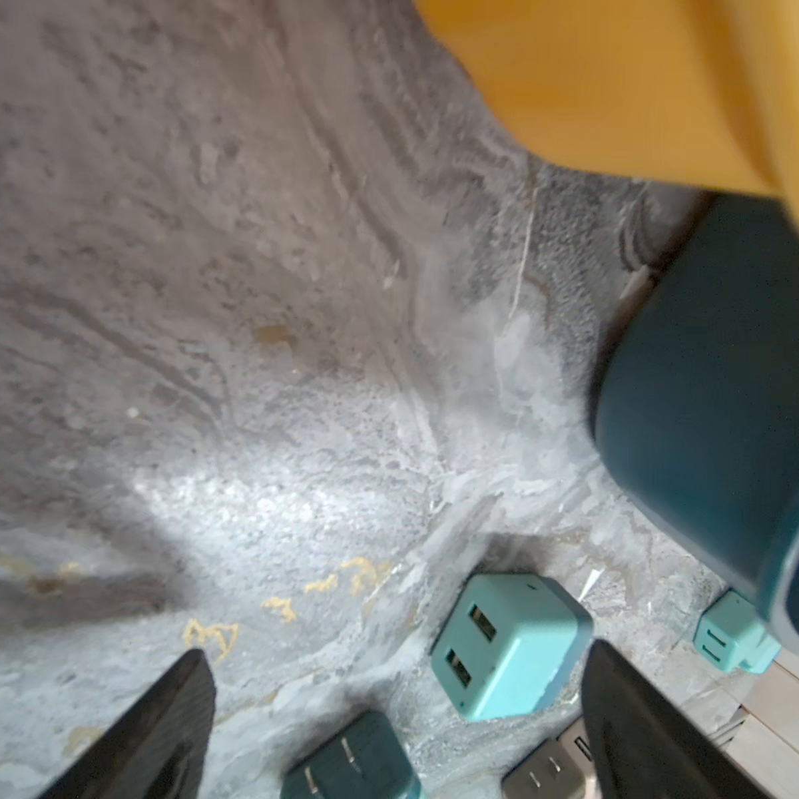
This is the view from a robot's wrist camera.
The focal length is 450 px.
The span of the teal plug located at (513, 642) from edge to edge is 49 mm.
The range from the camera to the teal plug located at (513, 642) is 140 mm.
